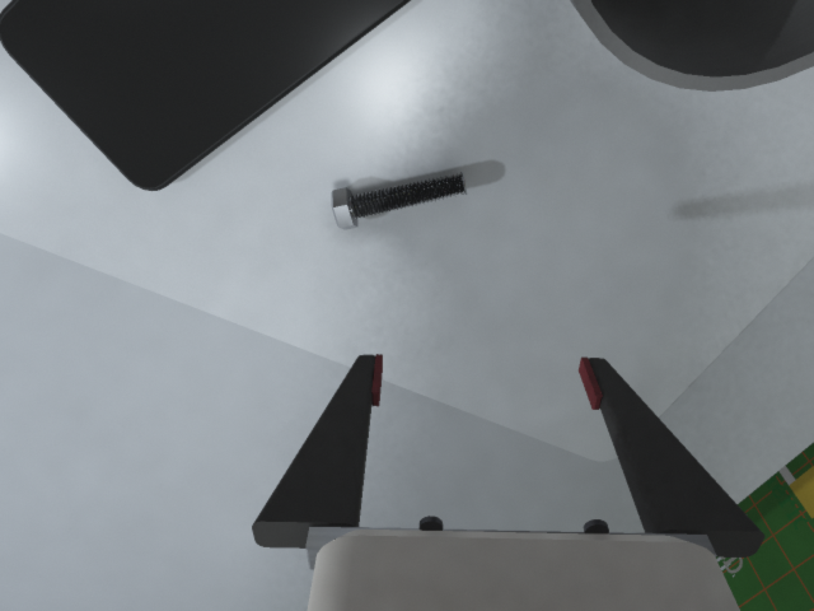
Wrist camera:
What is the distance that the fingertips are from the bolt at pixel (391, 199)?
Approx. 0.08 m

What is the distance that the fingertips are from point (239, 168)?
Approx. 0.13 m

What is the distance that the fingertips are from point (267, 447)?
Approx. 0.18 m

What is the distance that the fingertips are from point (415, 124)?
Approx. 0.10 m

